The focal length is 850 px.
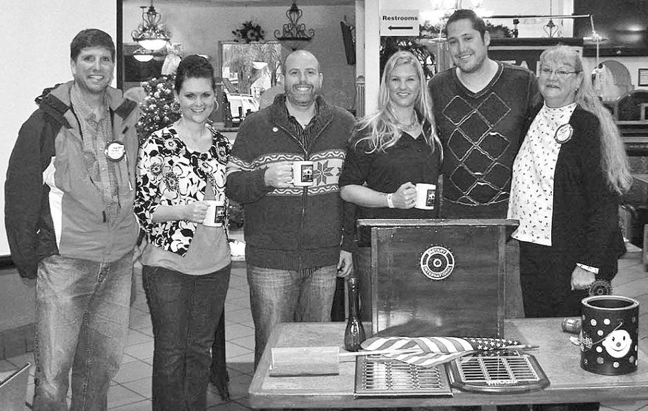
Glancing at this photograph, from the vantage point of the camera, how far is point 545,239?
10.5 ft

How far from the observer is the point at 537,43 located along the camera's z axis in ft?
31.9

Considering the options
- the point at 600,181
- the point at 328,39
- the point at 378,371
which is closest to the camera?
the point at 378,371

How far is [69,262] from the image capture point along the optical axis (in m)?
3.25

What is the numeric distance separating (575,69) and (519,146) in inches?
16.0

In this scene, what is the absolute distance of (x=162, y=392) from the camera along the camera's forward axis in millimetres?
3395

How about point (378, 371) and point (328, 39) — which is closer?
point (378, 371)

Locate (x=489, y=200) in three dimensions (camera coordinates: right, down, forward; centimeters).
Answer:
(68, -2, 348)

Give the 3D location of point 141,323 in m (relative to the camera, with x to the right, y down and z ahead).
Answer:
(-1.34, 0.87, 6.24)

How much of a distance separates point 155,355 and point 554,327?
1.59 meters

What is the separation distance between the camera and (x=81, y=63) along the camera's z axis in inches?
126

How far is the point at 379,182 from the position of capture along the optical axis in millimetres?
3396

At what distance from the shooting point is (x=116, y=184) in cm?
334

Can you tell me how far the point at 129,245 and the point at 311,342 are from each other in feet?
3.82

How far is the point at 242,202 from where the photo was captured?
339 cm

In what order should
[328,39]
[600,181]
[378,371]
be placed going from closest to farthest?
[378,371] < [600,181] < [328,39]

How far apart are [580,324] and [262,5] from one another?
48.8ft

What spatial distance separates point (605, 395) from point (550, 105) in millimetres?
1428

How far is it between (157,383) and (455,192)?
144cm

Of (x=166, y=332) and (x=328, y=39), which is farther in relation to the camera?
(x=328, y=39)

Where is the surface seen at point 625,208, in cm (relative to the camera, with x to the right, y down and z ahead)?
(236, 3, 663)

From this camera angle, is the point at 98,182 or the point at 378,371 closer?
the point at 378,371

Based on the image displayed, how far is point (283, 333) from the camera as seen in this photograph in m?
2.71
